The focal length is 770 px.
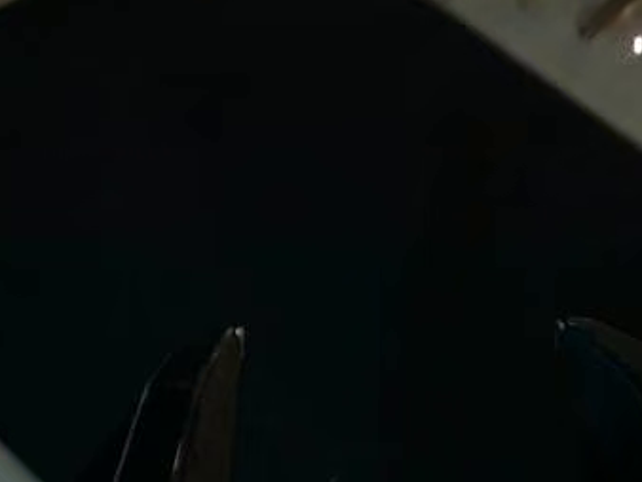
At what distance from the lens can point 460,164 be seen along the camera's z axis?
3.188 feet

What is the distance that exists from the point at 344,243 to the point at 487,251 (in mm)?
171

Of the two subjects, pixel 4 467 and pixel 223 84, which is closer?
pixel 4 467

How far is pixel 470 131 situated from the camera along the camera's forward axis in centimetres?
100.0

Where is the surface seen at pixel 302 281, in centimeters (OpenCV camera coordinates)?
(-2.0, 4.6, 86.5)

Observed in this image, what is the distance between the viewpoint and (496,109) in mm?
1025

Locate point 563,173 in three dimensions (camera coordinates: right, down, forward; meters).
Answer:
(0.314, -0.087, 0.988)

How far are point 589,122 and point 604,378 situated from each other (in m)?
1.019

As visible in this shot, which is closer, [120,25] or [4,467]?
[4,467]

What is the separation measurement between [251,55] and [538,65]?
40.4 cm

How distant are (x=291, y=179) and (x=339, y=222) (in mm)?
80

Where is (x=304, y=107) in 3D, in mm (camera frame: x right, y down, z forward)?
(-20, -170, 982)

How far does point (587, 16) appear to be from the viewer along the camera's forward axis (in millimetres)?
1150

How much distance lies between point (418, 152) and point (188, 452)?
0.910 m

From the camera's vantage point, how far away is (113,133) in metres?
0.930

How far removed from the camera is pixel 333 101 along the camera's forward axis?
99.3cm

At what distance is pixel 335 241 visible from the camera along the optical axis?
0.893 m

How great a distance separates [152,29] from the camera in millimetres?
1016

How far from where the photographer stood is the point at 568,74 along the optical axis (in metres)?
1.081

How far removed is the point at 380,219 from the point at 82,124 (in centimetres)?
37.5
